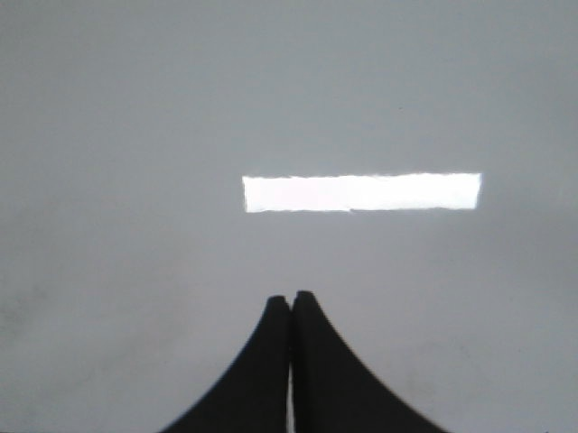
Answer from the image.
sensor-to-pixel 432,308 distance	27.3 centimetres.
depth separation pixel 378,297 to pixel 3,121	7.2 centimetres.
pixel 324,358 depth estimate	8.2 centimetres.
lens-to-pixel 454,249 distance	28.7 centimetres.
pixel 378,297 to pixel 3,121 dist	31.5 centimetres.
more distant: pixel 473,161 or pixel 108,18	Pixel 108,18.
